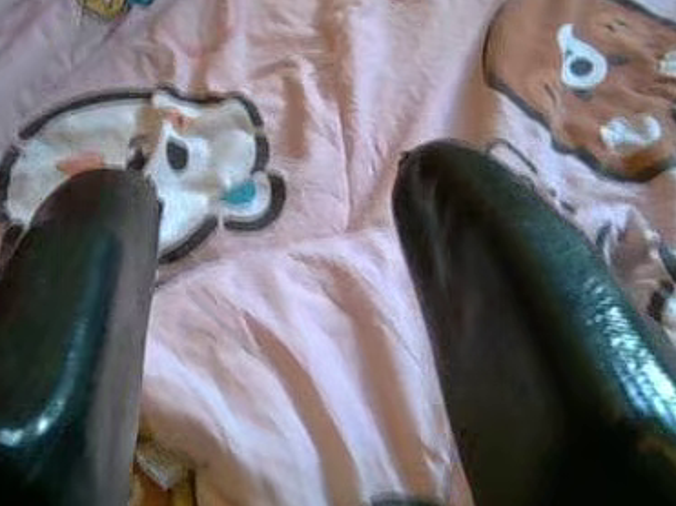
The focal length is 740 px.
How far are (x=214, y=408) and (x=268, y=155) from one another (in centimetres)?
22.0

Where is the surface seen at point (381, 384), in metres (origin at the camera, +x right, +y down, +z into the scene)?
(0.019, 0.062, 0.354)

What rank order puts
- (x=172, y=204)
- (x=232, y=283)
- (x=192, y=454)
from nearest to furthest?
(x=192, y=454) < (x=232, y=283) < (x=172, y=204)

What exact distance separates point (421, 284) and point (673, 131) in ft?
1.56

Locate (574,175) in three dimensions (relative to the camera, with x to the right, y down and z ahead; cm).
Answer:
(15.1, -5.0, 48.3)

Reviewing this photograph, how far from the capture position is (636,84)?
0.55 m

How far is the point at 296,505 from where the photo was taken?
31.1 centimetres

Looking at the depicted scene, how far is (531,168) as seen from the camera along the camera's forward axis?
481 mm

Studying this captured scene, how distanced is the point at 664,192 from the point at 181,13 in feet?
1.27

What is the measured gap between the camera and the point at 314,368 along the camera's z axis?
0.35 m

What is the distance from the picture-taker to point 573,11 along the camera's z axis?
1.962ft

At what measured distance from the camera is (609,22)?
592 mm

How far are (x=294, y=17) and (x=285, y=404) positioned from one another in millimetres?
376

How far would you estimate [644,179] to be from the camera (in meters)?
0.48

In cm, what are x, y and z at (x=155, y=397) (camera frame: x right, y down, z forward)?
(-8.1, 6.4, 32.0)

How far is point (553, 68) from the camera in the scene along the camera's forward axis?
0.55 meters

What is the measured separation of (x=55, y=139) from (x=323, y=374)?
284 millimetres

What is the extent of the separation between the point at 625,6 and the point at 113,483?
63.4cm

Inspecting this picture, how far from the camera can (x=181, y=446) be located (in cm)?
31.9

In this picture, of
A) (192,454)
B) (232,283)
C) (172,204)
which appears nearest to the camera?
(192,454)

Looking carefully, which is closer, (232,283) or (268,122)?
(232,283)

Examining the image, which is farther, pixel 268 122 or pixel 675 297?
pixel 268 122
